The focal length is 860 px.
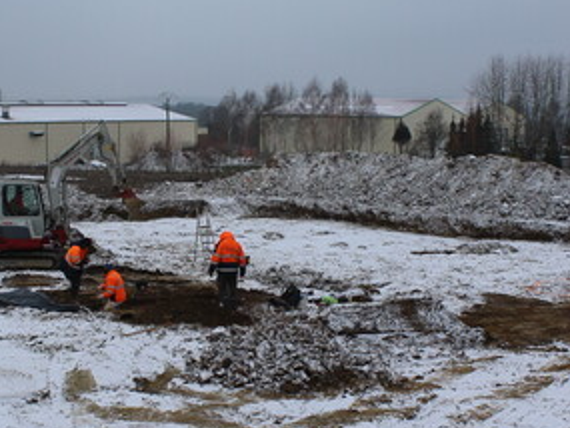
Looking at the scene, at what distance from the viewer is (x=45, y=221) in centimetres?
1983

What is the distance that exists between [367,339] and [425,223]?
16.3 metres

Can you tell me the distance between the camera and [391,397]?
10815mm

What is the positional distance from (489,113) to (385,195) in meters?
25.6

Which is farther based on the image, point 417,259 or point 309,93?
point 309,93

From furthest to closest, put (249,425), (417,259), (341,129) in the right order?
1. (341,129)
2. (417,259)
3. (249,425)

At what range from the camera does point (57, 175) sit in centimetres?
2036

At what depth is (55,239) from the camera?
19867 mm

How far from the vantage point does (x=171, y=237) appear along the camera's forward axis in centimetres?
2690

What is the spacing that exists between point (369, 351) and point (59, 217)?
1062cm

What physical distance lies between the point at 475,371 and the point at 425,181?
24.1 meters

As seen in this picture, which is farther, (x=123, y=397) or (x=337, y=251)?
(x=337, y=251)

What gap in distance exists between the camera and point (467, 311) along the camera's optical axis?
1601cm

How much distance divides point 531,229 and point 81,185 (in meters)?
23.0

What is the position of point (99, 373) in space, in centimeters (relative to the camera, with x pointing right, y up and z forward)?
(-248, -212, 1131)

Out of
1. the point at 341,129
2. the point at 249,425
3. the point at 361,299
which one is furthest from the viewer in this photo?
the point at 341,129

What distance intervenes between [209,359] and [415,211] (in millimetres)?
20809

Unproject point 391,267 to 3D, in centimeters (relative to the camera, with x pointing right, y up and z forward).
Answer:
(259, -131, 2122)

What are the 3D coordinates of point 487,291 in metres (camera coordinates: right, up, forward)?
(4.24, -1.63, 18.25)

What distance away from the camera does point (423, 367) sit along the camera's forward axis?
1220 centimetres

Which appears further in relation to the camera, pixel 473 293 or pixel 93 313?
pixel 473 293

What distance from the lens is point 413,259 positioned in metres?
22.8

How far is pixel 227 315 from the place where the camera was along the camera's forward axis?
14.6 metres
